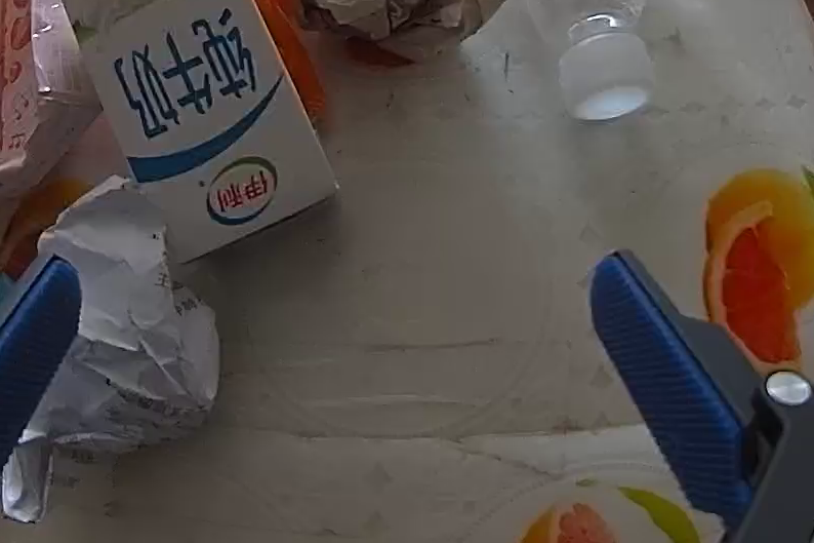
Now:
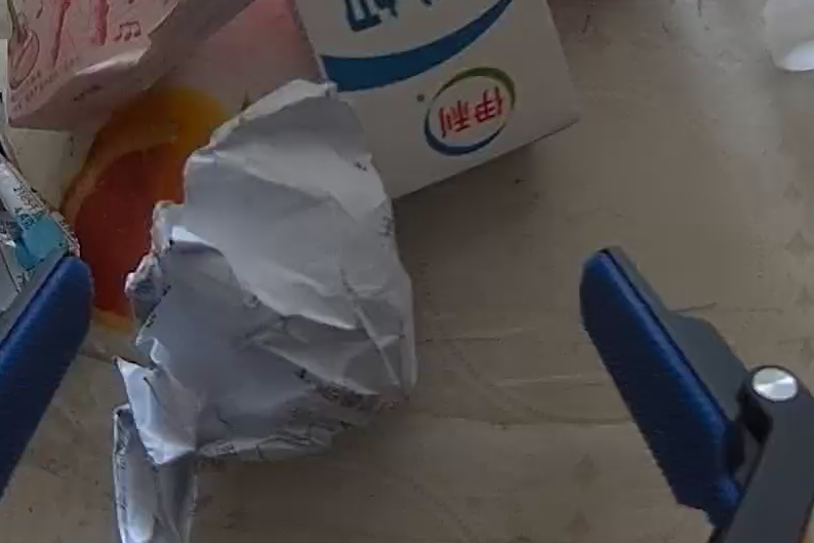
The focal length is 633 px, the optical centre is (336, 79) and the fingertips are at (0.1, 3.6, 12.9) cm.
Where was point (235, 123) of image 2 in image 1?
[68, 210]
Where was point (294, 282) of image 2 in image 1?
[101, 319]
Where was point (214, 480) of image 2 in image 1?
[77, 468]
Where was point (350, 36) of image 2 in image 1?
[145, 141]
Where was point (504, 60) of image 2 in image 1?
[266, 149]
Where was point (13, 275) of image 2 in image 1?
out of view
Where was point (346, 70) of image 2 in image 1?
[144, 166]
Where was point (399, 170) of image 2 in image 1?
[190, 238]
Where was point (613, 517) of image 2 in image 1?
[407, 518]
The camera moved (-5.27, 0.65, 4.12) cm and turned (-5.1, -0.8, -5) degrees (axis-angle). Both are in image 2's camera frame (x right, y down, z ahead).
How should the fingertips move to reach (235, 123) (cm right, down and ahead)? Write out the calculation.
Match in image 1: (68, 210)
Lens distortion: too large to triangulate
Estimated depth ≈ 11.9 cm
Right of the camera = (x − centre x) × depth ÷ focal length = (235 − 336) × 11.9 ÷ 633 = -1.9 cm
Down from the camera = (y − centre y) × depth ÷ focal length = (123 − 79) × 11.9 ÷ 633 = 0.8 cm
From the fingertips = (right, down, depth) − fingertips = (-1.9, 0.8, 11.9) − (0.1, 3.6, 12.9) = (-2.0, -2.8, -1.0) cm
Between the fingers? no
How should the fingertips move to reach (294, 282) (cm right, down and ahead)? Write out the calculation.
Match in image 1: (101, 319)
Lens distortion: too large to triangulate
Estimated depth ≈ 10.0 cm
Right of the camera = (x − centre x) × depth ÷ focal length = (294 − 336) × 10.0 ÷ 633 = -0.7 cm
Down from the camera = (y − centre y) × depth ÷ focal length = (282 − 79) × 10.0 ÷ 633 = 3.2 cm
From the fingertips = (right, down, depth) − fingertips = (-0.7, 3.2, 10.0) − (0.1, 3.6, 12.9) = (-0.8, -0.4, -2.9) cm
Between the fingers? maybe
